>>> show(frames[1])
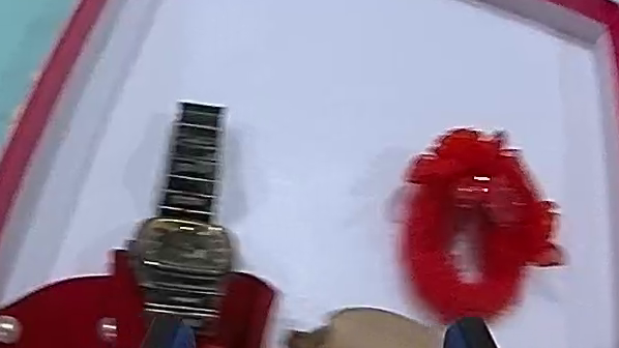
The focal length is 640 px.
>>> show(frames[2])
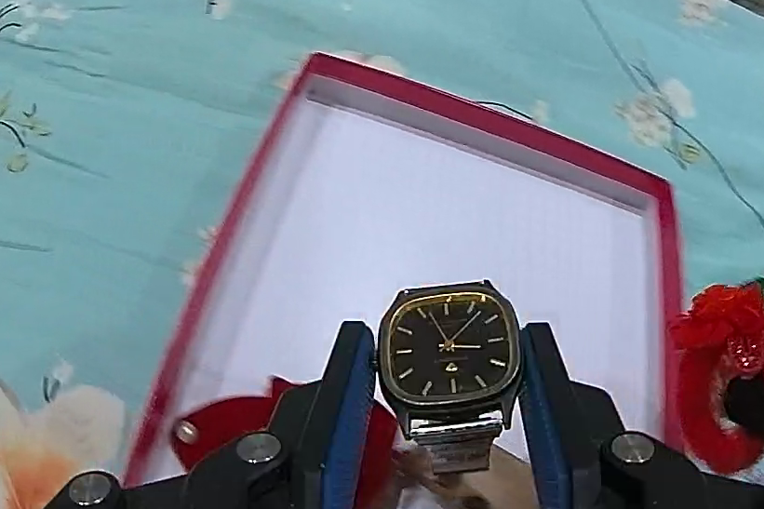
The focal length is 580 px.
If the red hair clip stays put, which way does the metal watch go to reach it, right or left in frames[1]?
Left.
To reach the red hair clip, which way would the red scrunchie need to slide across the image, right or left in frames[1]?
Left.
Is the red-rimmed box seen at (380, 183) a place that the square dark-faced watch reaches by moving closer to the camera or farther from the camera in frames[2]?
Farther.
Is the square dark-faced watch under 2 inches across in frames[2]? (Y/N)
Y.
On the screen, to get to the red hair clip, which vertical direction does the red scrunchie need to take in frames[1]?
Down.
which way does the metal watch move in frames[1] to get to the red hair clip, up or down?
Down.
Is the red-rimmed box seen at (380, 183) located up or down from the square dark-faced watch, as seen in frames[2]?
Up.
